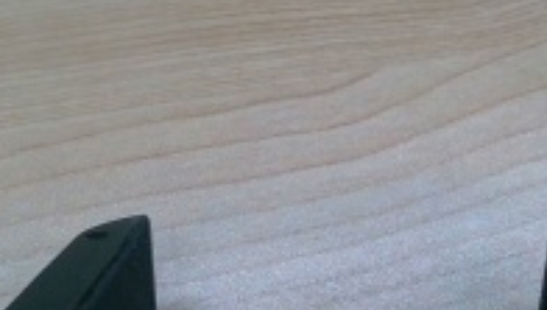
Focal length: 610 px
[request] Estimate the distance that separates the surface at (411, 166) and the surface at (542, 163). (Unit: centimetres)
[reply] It's about 2.7 centimetres.
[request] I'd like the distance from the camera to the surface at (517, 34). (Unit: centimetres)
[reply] 14.5 centimetres.
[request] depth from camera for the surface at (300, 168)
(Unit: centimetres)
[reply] Roughly 12.3 centimetres.
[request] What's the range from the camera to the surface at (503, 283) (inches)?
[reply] I'd estimate 4.2 inches.
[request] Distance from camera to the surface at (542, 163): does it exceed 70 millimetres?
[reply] yes
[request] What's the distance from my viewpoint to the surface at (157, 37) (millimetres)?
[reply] It's roughly 145 millimetres from the lens.
